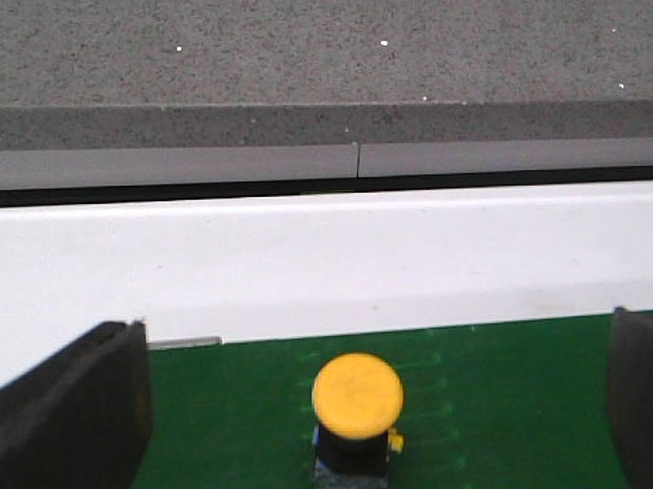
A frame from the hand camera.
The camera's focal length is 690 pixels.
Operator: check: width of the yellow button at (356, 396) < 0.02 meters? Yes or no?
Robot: no
